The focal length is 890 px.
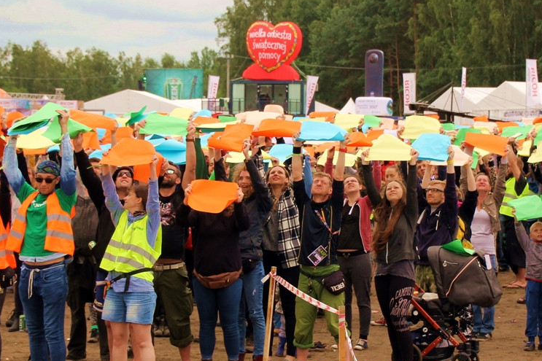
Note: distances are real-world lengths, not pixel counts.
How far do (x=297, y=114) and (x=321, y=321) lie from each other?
3404 centimetres

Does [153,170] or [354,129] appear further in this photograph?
[354,129]

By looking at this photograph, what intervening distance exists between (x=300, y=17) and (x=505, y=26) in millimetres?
26793

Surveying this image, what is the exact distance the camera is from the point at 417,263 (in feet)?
27.6

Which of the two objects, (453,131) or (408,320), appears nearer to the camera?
(408,320)

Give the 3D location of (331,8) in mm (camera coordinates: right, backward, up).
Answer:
(5419, -79461, 15410)

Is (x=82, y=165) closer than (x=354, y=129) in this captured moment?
Yes

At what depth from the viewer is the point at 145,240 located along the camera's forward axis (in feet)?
21.2

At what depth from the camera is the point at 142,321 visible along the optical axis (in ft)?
21.1

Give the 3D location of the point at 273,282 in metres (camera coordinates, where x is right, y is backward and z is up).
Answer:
(0.02, -7.12, -0.81)

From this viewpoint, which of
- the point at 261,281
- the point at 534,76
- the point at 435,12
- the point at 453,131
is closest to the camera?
the point at 261,281

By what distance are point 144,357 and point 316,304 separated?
1431 millimetres

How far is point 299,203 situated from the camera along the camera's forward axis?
7870 millimetres

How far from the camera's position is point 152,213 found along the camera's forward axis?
255 inches

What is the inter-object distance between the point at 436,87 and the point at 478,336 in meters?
54.3

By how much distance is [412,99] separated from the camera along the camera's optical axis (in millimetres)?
42200

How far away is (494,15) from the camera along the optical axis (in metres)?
55.6

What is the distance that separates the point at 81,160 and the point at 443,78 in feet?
187

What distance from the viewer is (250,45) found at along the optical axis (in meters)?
44.4

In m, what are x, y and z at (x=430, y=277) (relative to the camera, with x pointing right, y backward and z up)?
(1.47, -8.23, -0.89)

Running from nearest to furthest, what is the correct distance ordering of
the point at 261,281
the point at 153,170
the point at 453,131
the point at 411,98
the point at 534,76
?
the point at 153,170, the point at 261,281, the point at 453,131, the point at 534,76, the point at 411,98

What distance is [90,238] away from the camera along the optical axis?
26.0ft

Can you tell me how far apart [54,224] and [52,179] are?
1.13 ft
